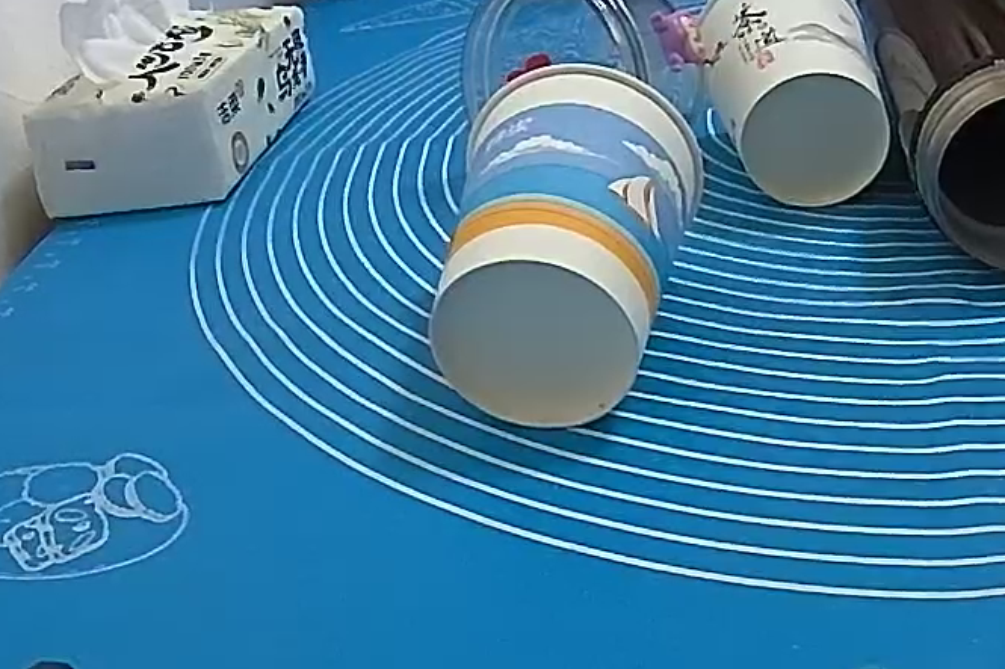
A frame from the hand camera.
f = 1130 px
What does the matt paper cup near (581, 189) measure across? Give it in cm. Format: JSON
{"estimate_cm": 5.2}

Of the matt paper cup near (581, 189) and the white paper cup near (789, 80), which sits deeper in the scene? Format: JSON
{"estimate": "white paper cup"}

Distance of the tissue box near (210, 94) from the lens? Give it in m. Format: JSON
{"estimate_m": 0.426}

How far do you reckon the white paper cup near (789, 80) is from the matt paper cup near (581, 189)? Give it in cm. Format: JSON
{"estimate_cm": 11.0}

